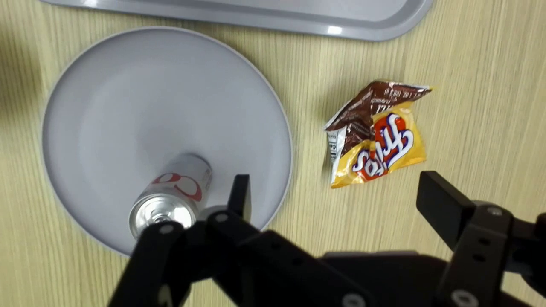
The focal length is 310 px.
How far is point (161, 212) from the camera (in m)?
0.252
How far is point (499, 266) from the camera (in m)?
0.079
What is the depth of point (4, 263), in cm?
37.4
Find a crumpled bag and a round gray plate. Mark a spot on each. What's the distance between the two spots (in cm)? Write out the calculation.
Crumpled bag: pixel (388, 144), depth ≈ 33.9 cm
Round gray plate: pixel (106, 93), depth ≈ 32.5 cm
Offset across the image ≈ 30.4 cm
Depth offset = 33.9 - 32.5 = 1.4 cm
Distance = sqrt(offset across the image^2 + depth offset^2) = sqrt(30.4^2 + 1.4^2) = 30.4 cm
